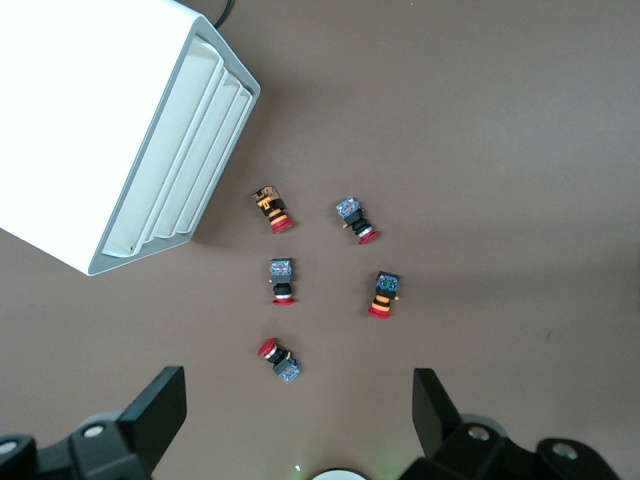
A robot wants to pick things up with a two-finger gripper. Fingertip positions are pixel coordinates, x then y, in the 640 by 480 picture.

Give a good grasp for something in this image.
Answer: [[267, 281], [297, 281]]

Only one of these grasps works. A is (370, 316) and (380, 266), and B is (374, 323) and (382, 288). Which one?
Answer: A

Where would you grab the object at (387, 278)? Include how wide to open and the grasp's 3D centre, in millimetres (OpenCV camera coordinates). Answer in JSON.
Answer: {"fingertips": [[367, 289], [400, 297]], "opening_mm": 59, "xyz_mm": [105, 84, 664]}

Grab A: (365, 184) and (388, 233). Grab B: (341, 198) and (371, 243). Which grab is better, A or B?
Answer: B

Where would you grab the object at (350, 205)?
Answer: [[344, 229], [370, 212]]

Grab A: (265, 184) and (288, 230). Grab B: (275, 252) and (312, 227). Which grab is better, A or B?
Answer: A

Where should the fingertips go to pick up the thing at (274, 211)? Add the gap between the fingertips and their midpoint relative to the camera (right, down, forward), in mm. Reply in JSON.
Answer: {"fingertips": [[260, 216], [287, 201]], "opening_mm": 52, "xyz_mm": [-82, -59, 649]}

